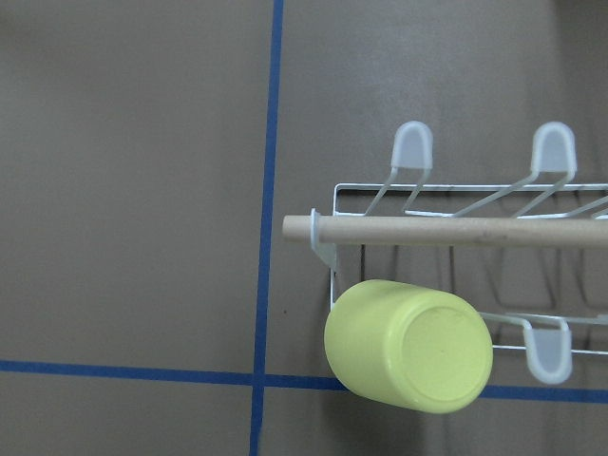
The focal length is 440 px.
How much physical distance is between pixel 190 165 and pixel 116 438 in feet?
0.817

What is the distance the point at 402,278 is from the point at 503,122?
0.163 m

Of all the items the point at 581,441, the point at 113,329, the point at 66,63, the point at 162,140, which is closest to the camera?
the point at 581,441

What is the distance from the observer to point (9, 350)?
0.407 m

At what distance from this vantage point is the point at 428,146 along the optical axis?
0.226 m

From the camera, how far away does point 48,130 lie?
442mm

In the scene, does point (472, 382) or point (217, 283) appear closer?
point (472, 382)

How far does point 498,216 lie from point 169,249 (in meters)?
0.289

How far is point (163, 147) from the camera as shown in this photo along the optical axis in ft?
1.381

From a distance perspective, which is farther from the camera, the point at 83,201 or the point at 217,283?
the point at 83,201

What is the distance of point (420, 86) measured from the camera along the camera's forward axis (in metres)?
0.396

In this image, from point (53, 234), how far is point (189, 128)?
0.542 ft

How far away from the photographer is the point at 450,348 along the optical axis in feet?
0.685

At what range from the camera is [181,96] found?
42.8 centimetres

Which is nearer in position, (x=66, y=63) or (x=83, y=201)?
(x=83, y=201)

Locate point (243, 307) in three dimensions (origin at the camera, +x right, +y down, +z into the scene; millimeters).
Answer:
(-54, 70, 383)

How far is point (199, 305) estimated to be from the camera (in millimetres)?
389

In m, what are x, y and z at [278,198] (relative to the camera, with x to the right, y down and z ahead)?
(-0.024, -0.026, 0.396)

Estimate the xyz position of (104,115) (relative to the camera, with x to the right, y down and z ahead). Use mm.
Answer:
(-199, -110, 436)

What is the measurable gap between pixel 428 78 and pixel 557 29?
0.393 ft

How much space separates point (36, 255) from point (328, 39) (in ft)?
1.136

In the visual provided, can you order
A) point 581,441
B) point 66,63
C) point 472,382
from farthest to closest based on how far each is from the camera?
point 66,63 > point 581,441 > point 472,382

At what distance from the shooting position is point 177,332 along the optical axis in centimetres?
38.7
